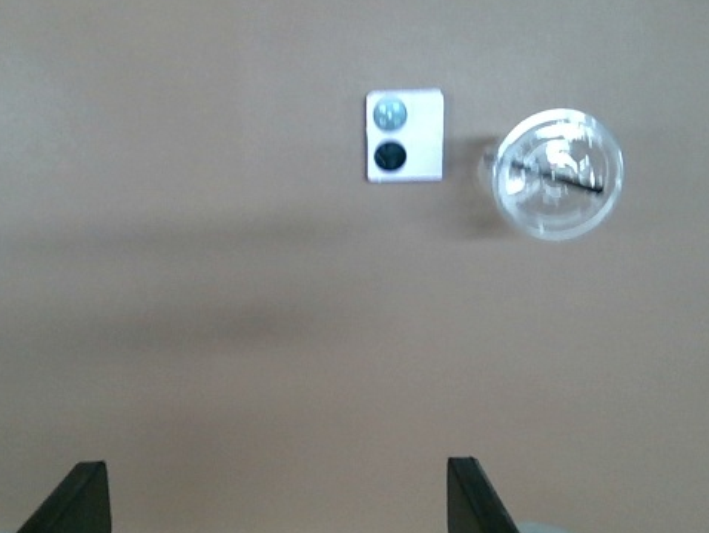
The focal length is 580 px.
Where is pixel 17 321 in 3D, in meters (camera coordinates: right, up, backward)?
(-0.378, -0.062, -0.617)

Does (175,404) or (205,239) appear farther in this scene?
(175,404)

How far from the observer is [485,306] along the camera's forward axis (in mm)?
611

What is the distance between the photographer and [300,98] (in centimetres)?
56.6

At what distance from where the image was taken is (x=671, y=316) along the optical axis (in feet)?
2.007

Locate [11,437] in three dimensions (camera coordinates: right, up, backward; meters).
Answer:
(-0.404, -0.201, -0.648)

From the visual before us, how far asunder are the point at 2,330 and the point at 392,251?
44.4cm

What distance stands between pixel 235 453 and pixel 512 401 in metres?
0.314

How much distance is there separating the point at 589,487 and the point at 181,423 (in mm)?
462

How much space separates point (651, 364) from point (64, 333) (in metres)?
0.636

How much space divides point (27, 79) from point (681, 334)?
0.725 meters

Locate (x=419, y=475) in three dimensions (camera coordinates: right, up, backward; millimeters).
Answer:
(72, -235, -653)

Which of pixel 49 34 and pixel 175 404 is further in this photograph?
pixel 175 404

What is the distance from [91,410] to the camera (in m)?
0.640

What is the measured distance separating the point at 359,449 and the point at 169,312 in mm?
260

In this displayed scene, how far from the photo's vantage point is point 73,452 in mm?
651

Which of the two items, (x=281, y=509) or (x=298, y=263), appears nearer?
(x=298, y=263)

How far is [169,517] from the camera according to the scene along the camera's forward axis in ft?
2.193

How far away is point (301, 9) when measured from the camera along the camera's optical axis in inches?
21.55

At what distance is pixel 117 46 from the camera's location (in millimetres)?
555

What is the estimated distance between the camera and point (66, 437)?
647 mm
